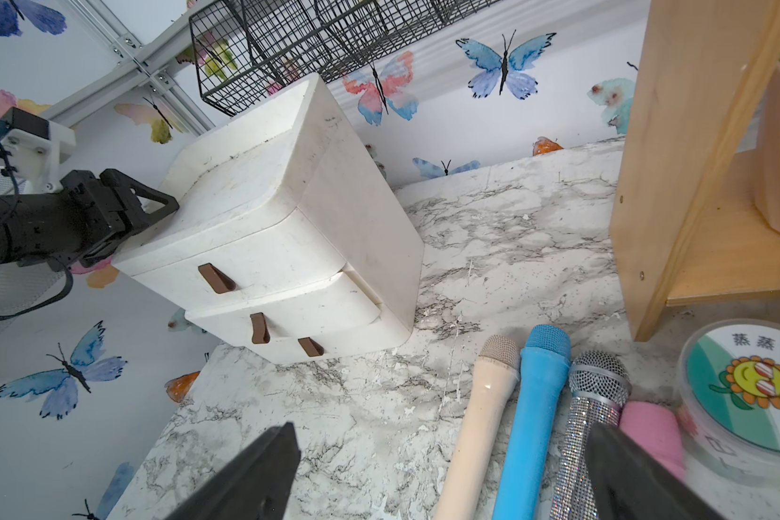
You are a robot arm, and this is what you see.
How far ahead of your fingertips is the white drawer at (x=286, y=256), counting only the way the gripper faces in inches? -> 8.6in
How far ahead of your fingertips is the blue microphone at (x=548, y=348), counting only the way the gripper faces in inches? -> 7.2in
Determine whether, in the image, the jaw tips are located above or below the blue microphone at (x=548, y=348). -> below
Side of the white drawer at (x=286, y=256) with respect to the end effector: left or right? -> left
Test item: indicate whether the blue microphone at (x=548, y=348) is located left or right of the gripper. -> right
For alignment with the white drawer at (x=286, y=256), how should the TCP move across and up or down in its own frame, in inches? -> 5.7in left, then 1.8in down
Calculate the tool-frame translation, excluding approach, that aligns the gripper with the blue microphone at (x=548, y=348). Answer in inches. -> 4.4in right, then 4.7in down
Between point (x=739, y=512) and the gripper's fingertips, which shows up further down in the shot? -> point (x=739, y=512)
